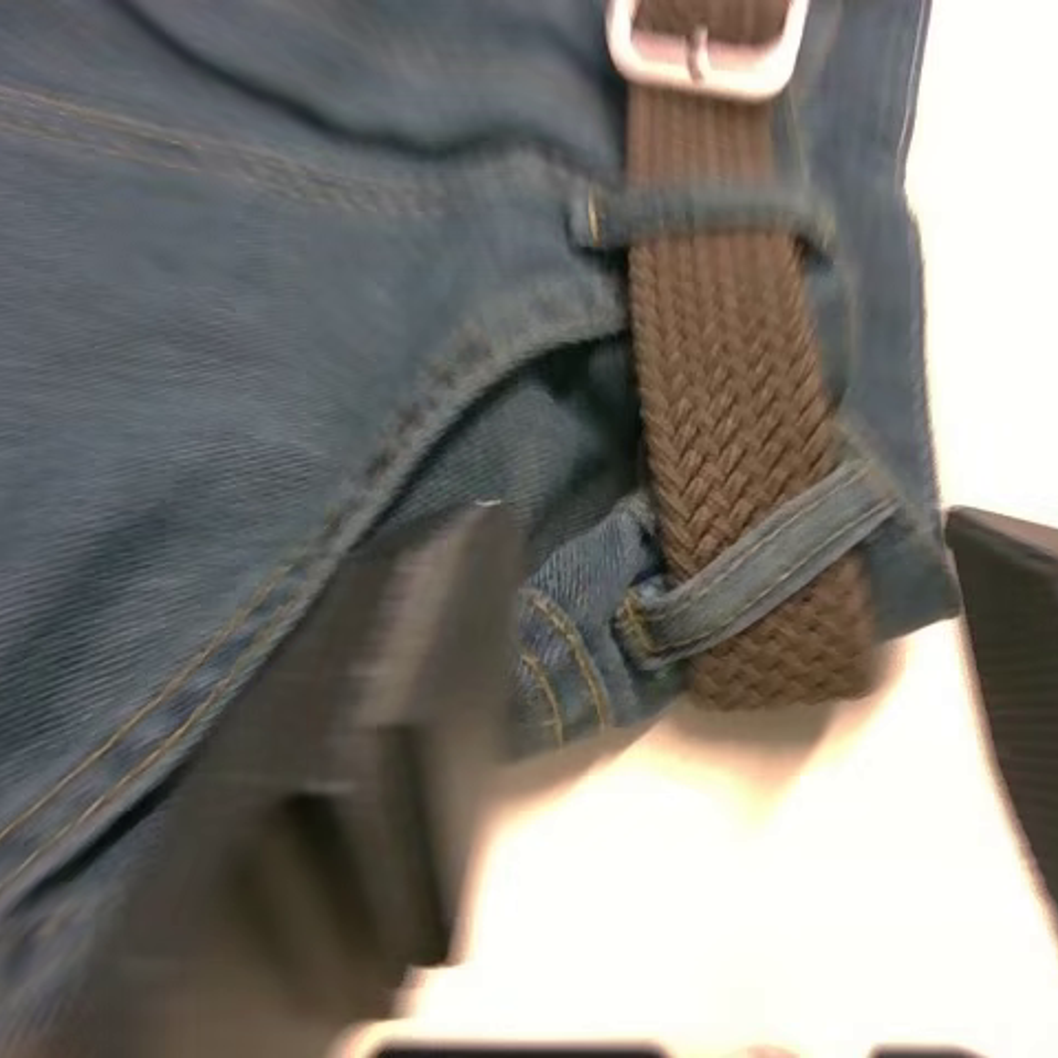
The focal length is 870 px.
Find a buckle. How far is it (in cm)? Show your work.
Location: (695, 65)
Opposite edges: (609, 50), (799, 50)
Span in pixels = 799 - 609 = 190 px
Real span ≈ 3.7 cm
Depth = focal length × real span / span in pixels = 870 × 3.7 / 190 = 16.9 cm
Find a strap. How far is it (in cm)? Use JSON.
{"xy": [739, 430], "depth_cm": 13.2}
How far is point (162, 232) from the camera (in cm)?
15.8
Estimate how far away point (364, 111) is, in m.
0.171
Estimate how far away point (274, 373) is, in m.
0.147
